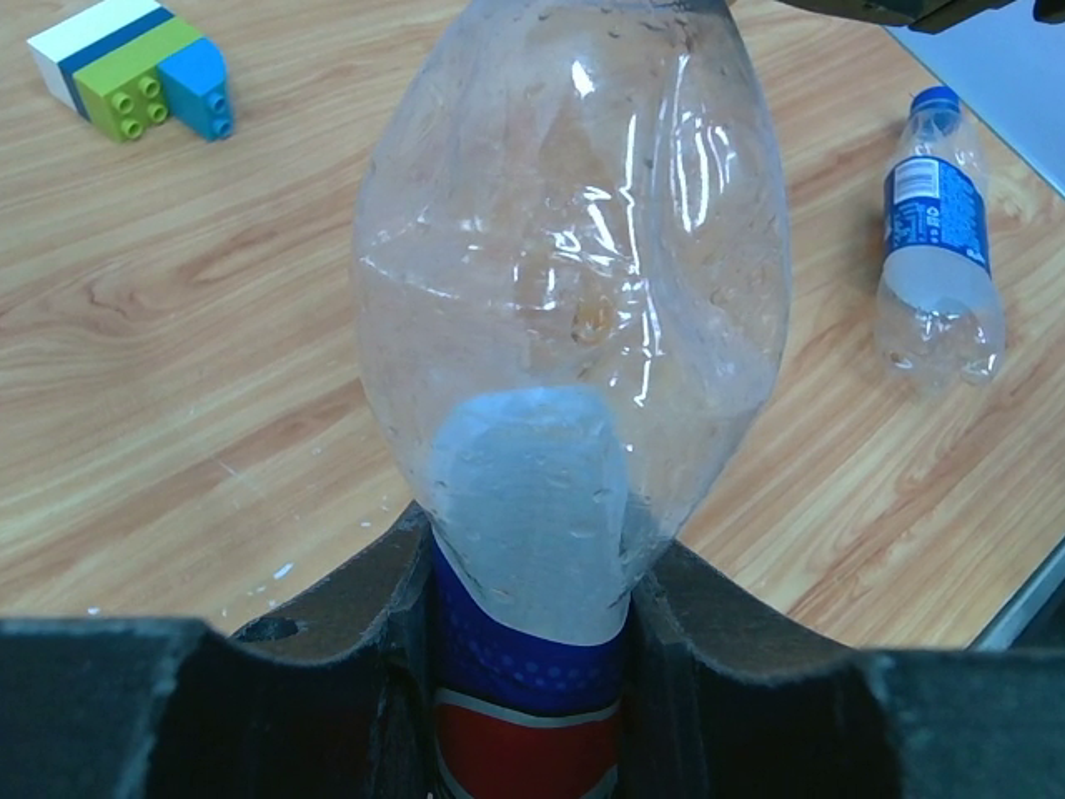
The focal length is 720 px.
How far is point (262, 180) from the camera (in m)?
0.375
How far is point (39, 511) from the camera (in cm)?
28.4
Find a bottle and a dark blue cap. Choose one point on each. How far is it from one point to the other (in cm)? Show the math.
Bottle: at (939, 323), depth ≈ 37.6 cm
Dark blue cap: at (939, 99), depth ≈ 47.8 cm
Gap across the image ≈ 17.3 cm
Depth gap = 47.8 - 37.6 = 10.2 cm
Straight-line distance = sqrt(gap across the image^2 + depth gap^2) = sqrt(17.3^2 + 10.2^2) = 20.1 cm
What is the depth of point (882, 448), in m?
0.390
